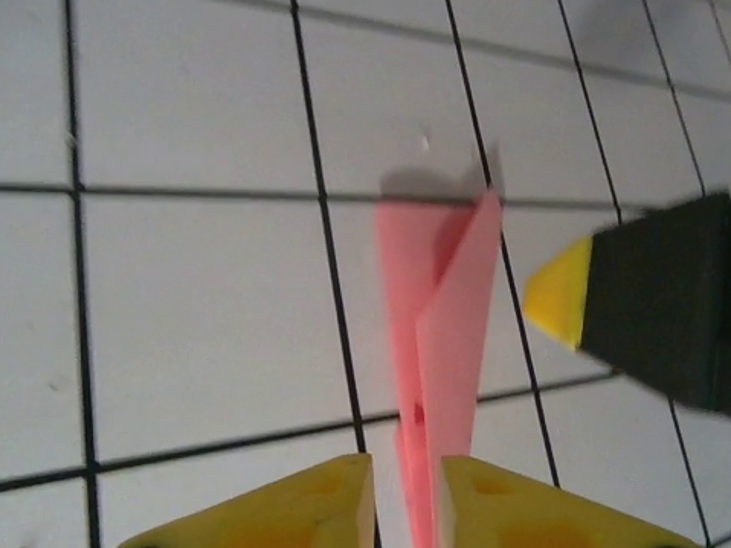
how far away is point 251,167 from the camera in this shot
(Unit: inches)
10.3 inches.
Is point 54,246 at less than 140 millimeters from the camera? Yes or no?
No.
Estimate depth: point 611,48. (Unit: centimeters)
41.5 centimeters.
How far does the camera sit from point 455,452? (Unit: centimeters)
26.6 centimeters.
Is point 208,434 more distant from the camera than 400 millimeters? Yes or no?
No.
